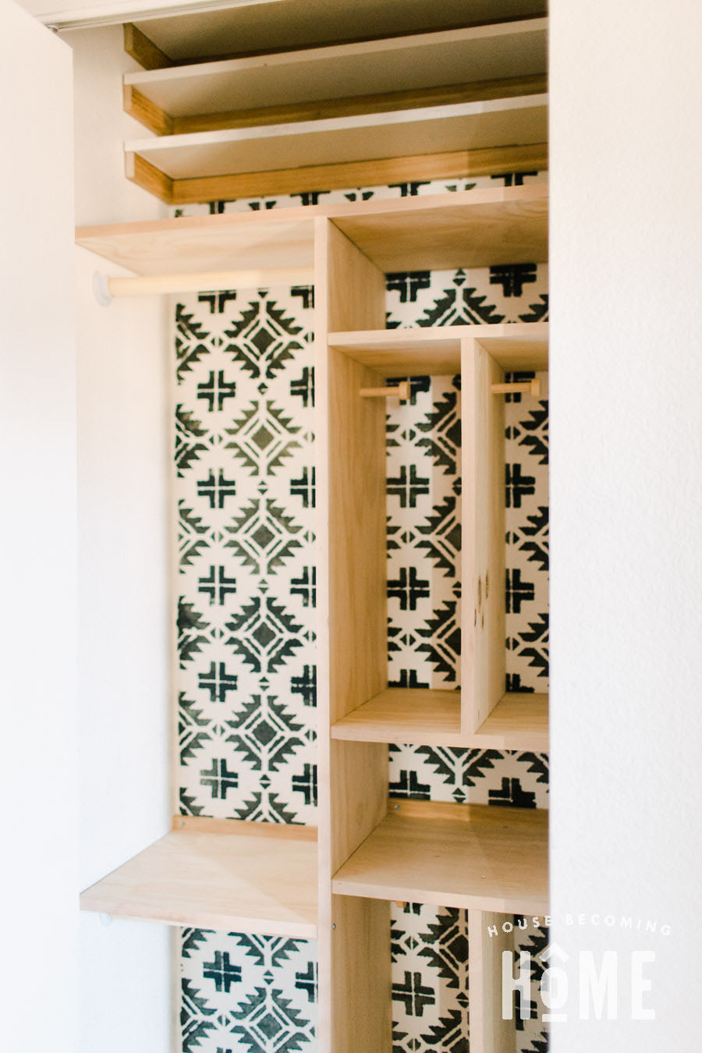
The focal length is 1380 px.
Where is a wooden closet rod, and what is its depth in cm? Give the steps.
Location: (198, 281)
Endpoints: (93, 289), (312, 275)
Apparent size = sqrt((312 - 93)**2 + (289 - 275)**2) = 219 px
Physical size ~ 42.9 cm
Distance = focal length * physical size / apparent size = 1380 * 42.9 / 219 = 270.3 cm
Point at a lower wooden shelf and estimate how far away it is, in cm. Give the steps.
Location: (219, 879)
Endpoints: (82, 894), (316, 875)
Apparent size = sqrt((316 - 82)**2 + (894 - 875)**2) = 235 px
Physical size ~ 46.4 cm
Distance = focal length * physical size / apparent size = 1380 * 46.4 / 235 = 272.5 cm
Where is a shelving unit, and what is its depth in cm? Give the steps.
Location: (356, 614)
Endpoints: (362, 1050), (381, 203)
Apparent size = sqrt((381 - 362)**2 + (1050 - 203)**2) = 847 px
Physical size ~ 159.7 cm
Distance = focal length * physical size / apparent size = 1380 * 159.7 / 847 = 260.2 cm
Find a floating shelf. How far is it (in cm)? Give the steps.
Location: (360, 221)
Endpoints: (79, 243), (546, 225)
Apparent size = sqrt((546 - 79)**2 + (243 - 225)**2) = 467 px
Physical size ~ 87.8 cm
Distance = focal length * physical size / apparent size = 1380 * 87.8 / 467 = 259.5 cm
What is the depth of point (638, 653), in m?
2.142
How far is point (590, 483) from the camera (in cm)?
216.0
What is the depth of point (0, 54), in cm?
222.9
